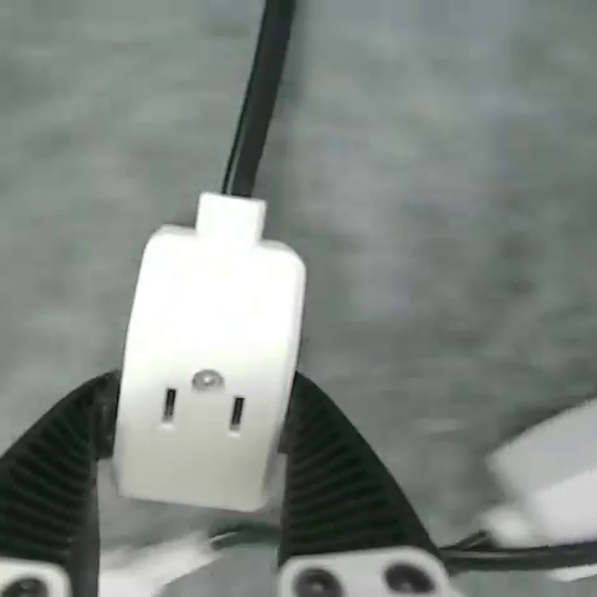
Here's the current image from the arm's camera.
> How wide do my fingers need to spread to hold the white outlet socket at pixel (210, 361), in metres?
That'd be about 0.032 m.
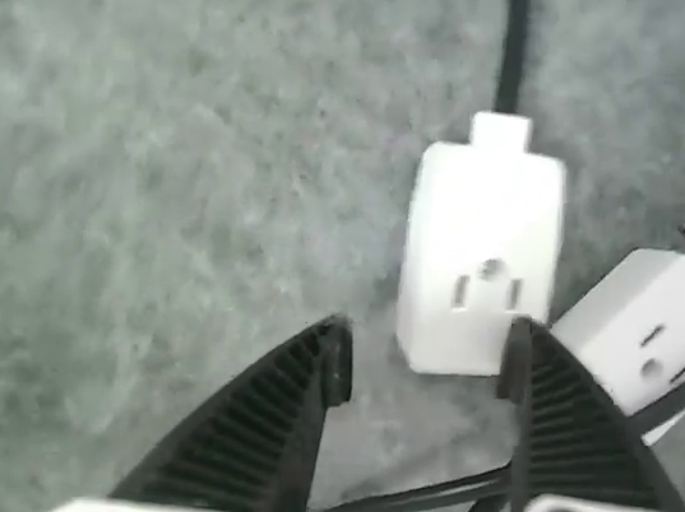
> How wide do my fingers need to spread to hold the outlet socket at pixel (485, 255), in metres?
That'd be about 0.034 m.
